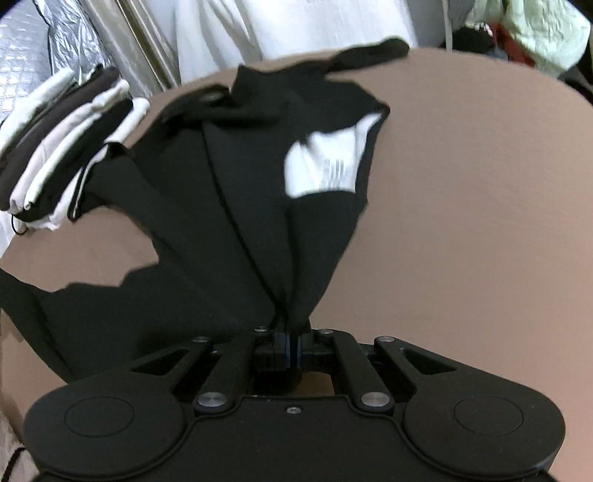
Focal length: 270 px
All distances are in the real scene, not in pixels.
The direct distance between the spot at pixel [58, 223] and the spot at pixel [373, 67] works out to 66.4 cm.
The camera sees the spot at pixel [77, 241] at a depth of 30.8 cm.
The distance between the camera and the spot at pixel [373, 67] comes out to 39.2 cm.
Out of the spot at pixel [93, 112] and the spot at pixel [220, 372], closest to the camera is the spot at pixel [220, 372].
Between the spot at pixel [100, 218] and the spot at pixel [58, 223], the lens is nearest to the spot at pixel [100, 218].
